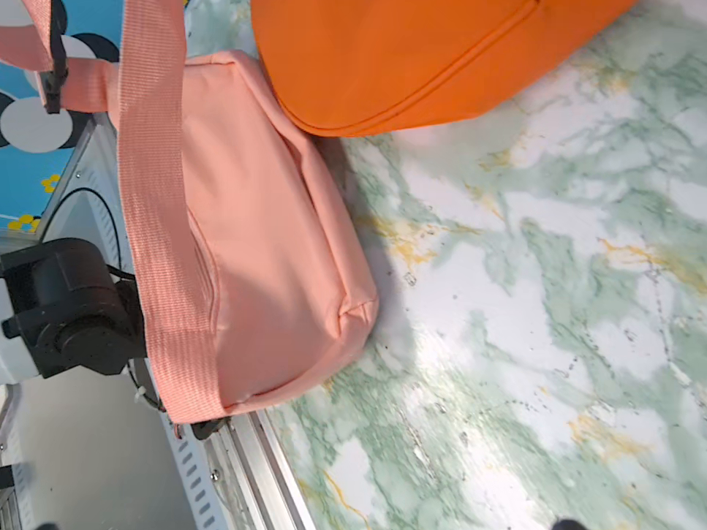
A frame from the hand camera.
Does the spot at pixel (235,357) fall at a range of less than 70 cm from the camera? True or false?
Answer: true
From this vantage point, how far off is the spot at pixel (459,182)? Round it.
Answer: roughly 30 cm
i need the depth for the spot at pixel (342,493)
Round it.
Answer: roughly 33 cm
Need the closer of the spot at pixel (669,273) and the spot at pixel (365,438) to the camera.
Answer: the spot at pixel (669,273)
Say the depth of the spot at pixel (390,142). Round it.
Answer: roughly 33 cm
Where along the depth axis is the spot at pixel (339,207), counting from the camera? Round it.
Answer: roughly 31 cm
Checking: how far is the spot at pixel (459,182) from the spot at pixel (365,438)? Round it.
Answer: roughly 16 cm
